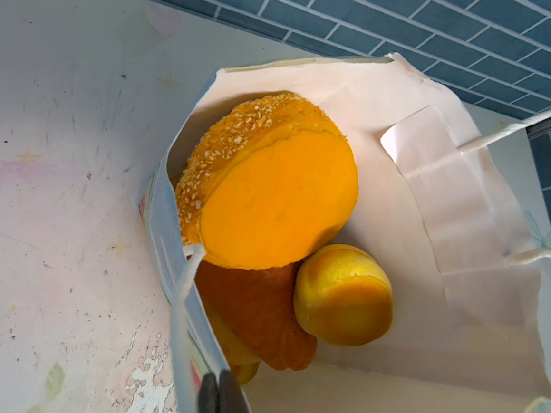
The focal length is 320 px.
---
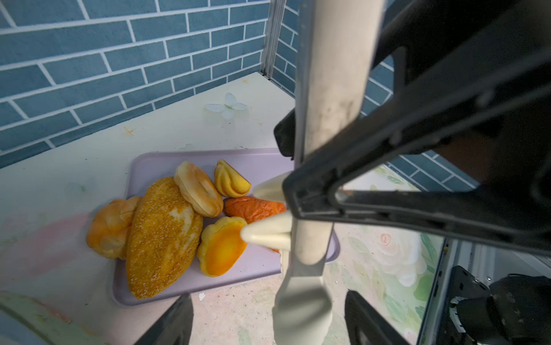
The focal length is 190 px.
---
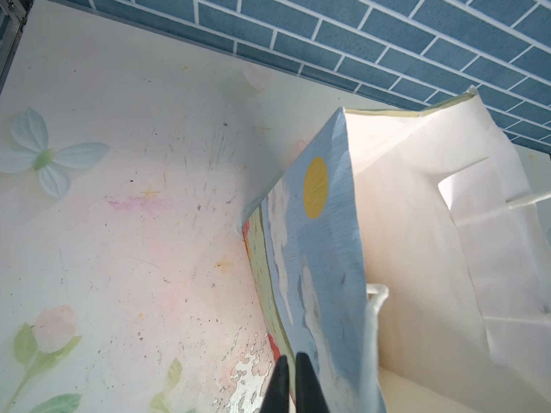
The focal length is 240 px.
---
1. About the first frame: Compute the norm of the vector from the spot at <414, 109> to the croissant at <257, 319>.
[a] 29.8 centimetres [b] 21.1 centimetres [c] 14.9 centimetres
[c]
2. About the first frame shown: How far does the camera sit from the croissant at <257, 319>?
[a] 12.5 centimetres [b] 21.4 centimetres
[b]
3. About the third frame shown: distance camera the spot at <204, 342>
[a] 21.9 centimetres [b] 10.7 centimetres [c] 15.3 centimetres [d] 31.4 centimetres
[d]
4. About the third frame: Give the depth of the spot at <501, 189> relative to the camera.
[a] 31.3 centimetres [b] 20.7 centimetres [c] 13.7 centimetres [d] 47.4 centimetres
[c]
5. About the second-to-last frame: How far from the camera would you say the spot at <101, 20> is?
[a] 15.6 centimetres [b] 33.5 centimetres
[b]
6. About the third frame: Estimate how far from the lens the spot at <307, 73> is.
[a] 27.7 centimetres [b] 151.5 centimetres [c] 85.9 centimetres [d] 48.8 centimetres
[d]
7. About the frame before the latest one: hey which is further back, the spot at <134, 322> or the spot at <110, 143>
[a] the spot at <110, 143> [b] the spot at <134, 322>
[a]
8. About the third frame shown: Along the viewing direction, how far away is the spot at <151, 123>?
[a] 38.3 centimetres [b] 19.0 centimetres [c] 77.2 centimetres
[a]
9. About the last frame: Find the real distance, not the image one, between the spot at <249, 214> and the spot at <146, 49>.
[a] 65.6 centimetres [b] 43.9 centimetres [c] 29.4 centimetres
[c]
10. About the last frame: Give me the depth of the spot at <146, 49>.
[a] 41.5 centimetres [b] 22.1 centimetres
[a]
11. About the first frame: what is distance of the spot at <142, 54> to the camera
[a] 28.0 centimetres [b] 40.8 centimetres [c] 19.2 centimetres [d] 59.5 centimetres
[b]
